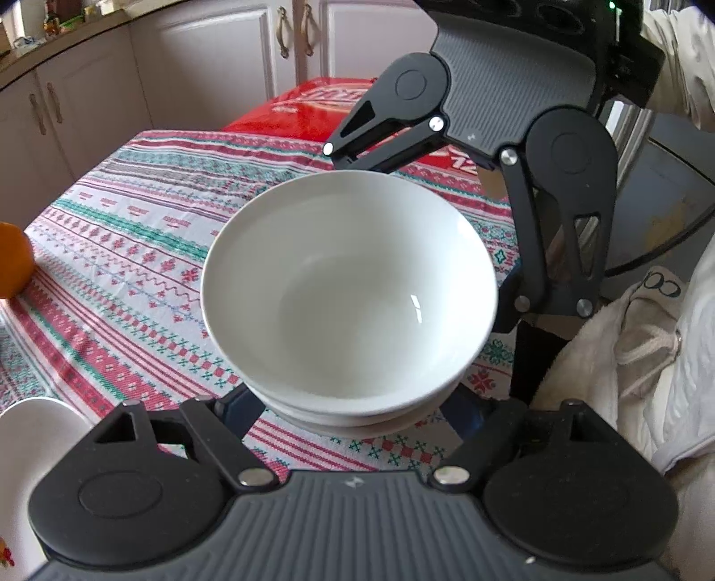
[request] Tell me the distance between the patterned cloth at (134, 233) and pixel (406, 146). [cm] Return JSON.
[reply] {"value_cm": 27.9}
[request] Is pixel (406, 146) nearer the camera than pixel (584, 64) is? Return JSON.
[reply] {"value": false}
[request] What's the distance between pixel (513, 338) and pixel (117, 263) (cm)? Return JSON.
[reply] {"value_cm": 34.0}
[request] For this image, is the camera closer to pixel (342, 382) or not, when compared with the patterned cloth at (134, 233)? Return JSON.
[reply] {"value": true}
